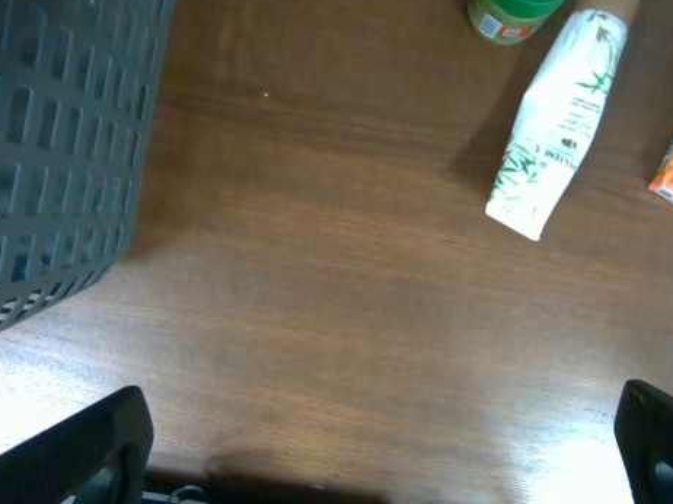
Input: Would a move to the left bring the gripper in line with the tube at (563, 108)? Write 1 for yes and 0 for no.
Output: 0
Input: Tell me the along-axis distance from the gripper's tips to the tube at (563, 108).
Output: Approximately 0.327 metres.
